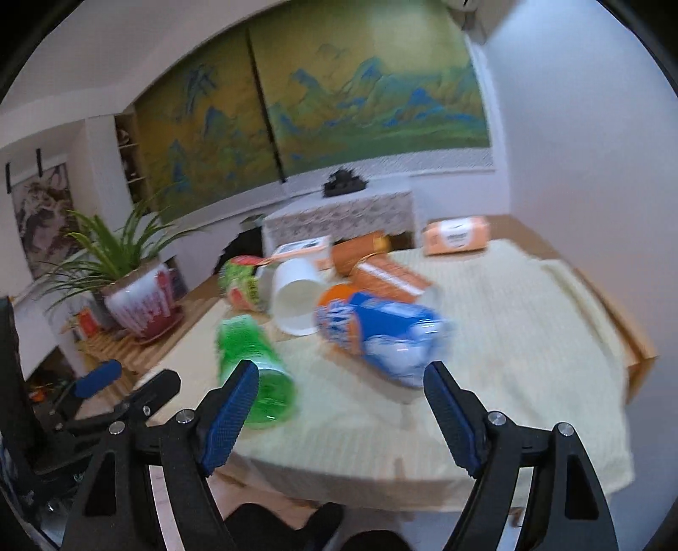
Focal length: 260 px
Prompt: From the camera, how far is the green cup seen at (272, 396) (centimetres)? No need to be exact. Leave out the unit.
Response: 20

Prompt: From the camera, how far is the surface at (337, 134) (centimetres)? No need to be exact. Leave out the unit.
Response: 153

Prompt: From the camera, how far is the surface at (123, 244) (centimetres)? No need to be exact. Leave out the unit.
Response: 39

